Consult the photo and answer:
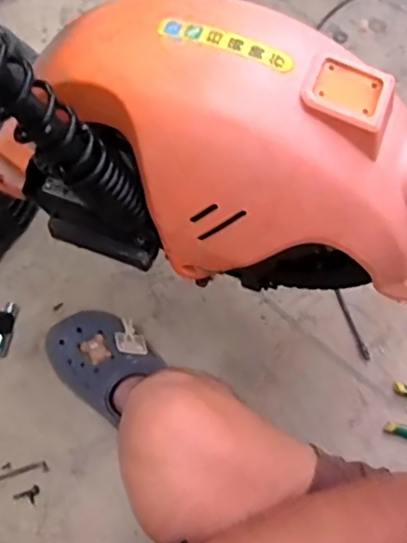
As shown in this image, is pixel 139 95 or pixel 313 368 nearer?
pixel 139 95

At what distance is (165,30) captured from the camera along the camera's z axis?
0.45 meters

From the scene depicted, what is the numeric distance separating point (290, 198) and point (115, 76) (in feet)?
0.53

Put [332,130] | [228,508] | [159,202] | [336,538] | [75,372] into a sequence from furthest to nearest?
[75,372] → [159,202] → [332,130] → [228,508] → [336,538]

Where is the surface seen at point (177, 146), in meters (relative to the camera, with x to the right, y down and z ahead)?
(-0.019, -0.096, 0.450)

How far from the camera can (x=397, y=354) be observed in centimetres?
83.2

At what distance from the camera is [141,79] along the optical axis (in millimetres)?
442

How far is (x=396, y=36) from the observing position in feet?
3.50

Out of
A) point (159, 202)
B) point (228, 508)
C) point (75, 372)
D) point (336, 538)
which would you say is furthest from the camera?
point (75, 372)

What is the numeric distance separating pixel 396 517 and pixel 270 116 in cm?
27.7

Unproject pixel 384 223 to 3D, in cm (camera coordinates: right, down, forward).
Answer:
(14.8, -3.9, 46.8)

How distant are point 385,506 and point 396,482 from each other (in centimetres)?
2.5

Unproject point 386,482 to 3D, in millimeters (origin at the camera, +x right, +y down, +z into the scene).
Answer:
(105, 120, 325)

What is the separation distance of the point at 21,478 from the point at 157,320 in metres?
0.28

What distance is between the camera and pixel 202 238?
1.682 feet

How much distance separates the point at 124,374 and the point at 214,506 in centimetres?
42.7

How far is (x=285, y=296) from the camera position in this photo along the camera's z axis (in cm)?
87.1

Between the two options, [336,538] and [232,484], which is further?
[232,484]

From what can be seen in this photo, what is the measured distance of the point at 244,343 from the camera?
2.726 ft

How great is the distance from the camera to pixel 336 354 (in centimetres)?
83.1

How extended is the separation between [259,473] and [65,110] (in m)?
0.30

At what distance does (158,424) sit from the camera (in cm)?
35.9

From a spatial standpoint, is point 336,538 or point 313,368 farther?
point 313,368
